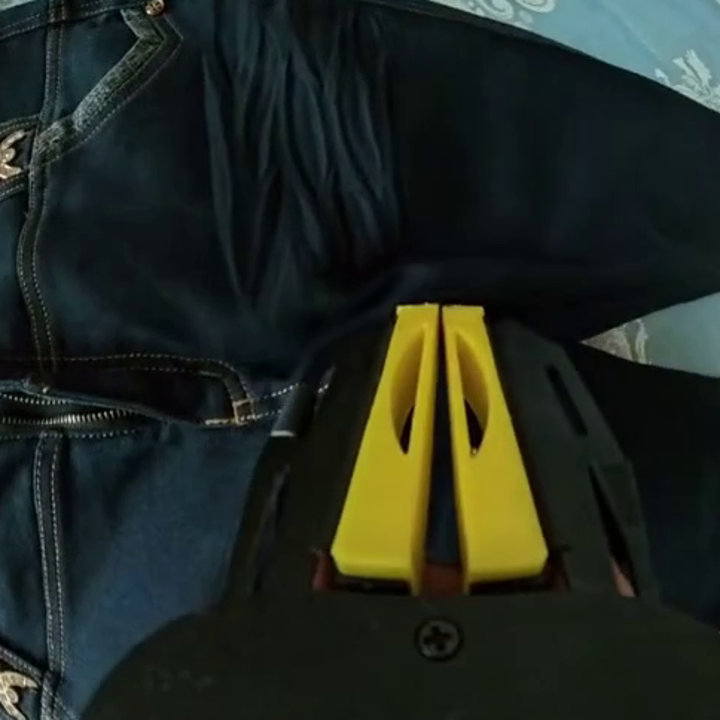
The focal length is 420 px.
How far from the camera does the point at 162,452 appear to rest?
0.791 ft

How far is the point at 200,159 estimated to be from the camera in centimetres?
26.9

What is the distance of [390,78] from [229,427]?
301 millimetres

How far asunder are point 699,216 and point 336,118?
18.45 inches

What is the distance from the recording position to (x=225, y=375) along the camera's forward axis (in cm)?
25.6

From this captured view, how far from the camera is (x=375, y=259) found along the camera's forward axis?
29.1cm

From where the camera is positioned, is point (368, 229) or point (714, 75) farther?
point (714, 75)

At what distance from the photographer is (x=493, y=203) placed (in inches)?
12.63

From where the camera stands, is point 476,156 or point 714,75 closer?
point 476,156

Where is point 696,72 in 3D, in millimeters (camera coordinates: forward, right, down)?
(438, 550, -485)

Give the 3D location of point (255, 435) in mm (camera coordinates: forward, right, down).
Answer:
(251, -64, 45)

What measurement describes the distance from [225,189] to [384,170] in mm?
119

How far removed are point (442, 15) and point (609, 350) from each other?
1.232 ft

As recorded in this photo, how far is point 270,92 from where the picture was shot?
0.28 meters

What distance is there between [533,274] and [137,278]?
0.980ft

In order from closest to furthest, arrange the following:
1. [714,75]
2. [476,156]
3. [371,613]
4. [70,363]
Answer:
[371,613], [70,363], [476,156], [714,75]

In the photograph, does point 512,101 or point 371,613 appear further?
point 512,101

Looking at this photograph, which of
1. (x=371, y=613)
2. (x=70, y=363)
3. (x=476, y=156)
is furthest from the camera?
(x=476, y=156)

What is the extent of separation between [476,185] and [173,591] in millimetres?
365

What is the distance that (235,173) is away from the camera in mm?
274

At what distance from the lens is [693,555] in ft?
1.11

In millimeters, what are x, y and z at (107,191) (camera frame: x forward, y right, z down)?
(253, -181, -111)

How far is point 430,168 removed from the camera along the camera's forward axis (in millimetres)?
309
